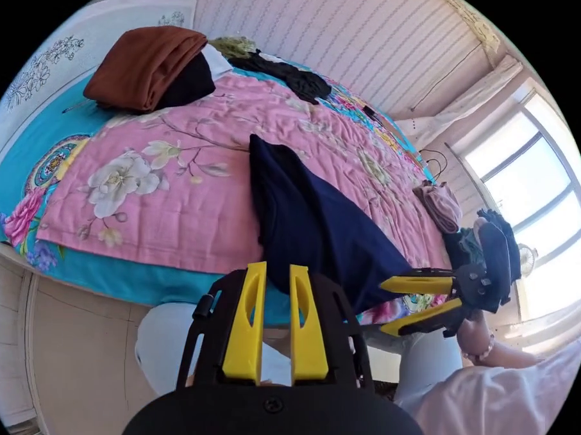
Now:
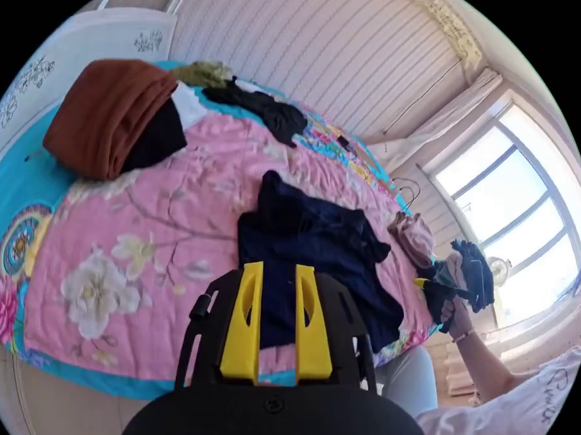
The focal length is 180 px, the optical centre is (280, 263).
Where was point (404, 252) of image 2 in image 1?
[430, 214]
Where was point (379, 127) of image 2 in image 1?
[406, 103]
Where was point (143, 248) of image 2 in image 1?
[170, 149]
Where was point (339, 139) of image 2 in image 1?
[364, 109]
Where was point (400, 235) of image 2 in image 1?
[425, 197]
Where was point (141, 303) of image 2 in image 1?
[159, 187]
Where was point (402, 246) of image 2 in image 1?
[427, 209]
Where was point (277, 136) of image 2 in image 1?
[299, 95]
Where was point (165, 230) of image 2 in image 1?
[191, 140]
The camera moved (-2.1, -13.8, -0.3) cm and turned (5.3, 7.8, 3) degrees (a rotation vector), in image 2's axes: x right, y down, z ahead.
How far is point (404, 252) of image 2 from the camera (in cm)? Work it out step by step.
Match in image 1: (430, 214)
Lens distortion: too large to triangulate
Depth: about 75.3 cm
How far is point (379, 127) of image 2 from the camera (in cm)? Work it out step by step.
Match in image 1: (406, 103)
Lens distortion: too large to triangulate
Depth: about 153.8 cm
